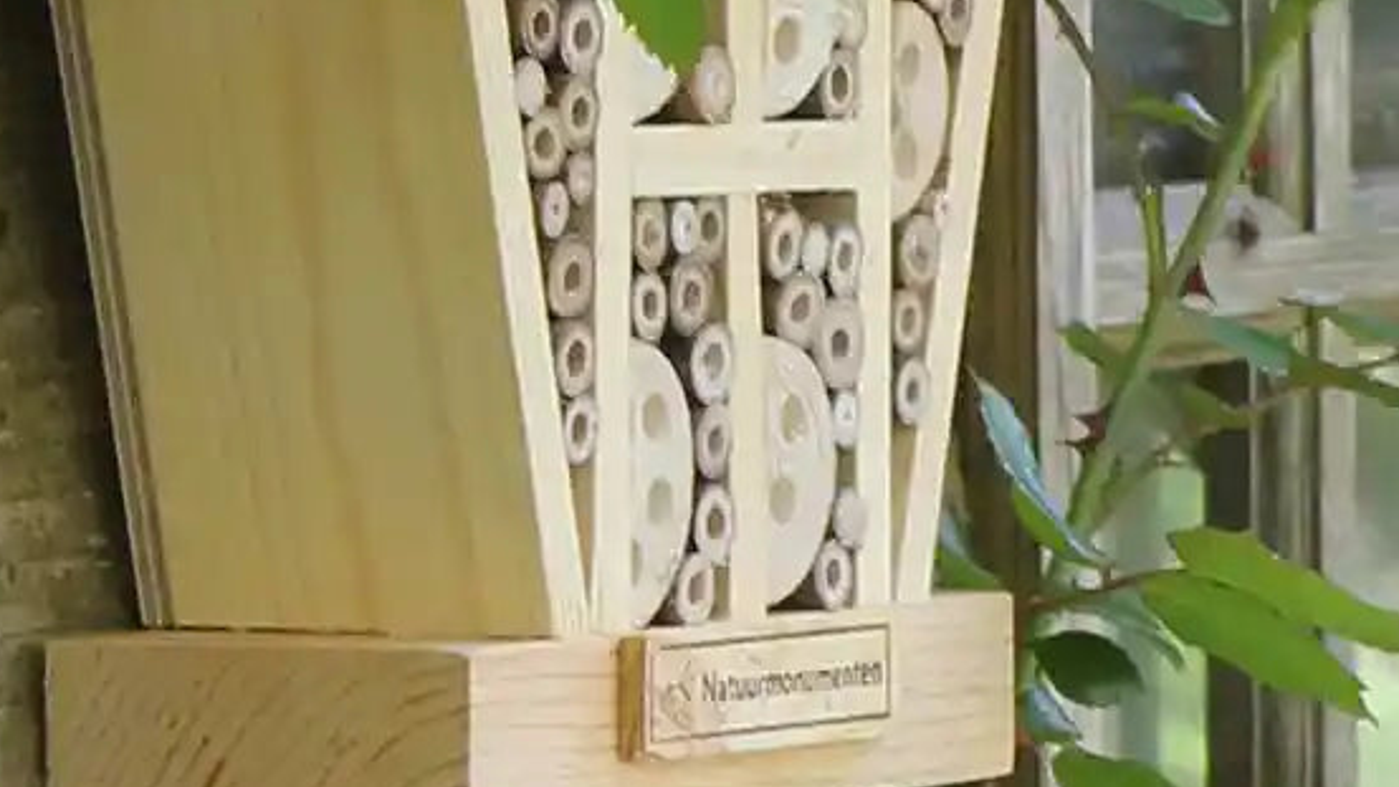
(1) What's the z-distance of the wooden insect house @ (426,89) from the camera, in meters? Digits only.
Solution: 0.971
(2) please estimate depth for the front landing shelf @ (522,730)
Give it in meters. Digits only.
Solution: 0.979
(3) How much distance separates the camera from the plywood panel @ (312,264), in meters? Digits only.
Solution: 0.992
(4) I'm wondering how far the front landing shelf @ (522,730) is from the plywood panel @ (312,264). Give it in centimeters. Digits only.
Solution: 8.2
